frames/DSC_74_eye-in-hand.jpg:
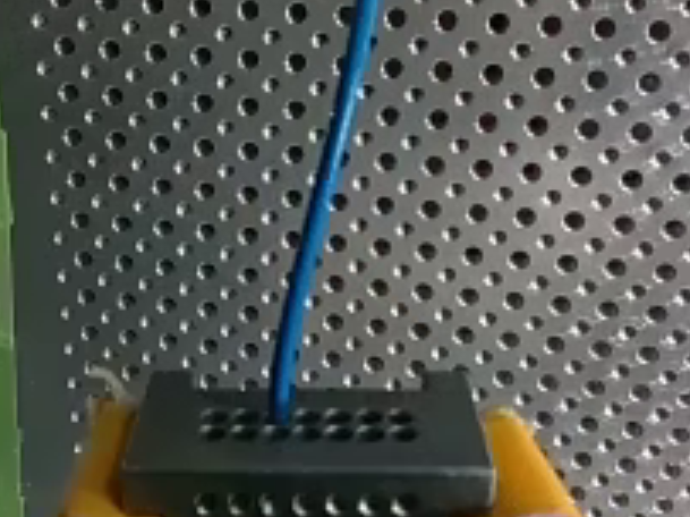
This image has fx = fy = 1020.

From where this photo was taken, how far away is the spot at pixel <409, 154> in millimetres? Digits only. 435
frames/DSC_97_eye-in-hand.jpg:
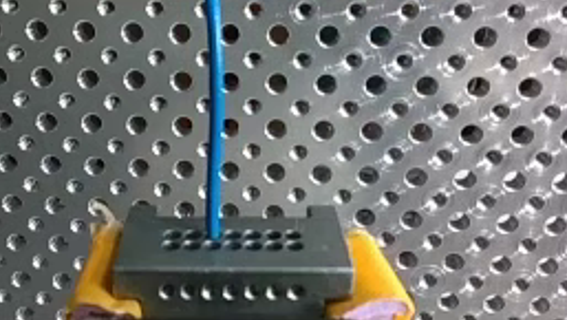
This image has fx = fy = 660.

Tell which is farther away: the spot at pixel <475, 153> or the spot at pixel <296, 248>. spot at pixel <475, 153>
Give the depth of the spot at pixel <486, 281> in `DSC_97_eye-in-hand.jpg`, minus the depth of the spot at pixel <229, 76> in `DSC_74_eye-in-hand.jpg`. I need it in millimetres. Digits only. -122
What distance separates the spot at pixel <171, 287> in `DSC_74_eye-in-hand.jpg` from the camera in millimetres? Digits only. 477
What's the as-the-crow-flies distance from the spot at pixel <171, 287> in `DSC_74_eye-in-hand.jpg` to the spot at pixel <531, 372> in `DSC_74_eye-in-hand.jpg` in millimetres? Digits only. 171
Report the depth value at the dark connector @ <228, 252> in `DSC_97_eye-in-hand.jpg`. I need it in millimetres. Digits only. 114
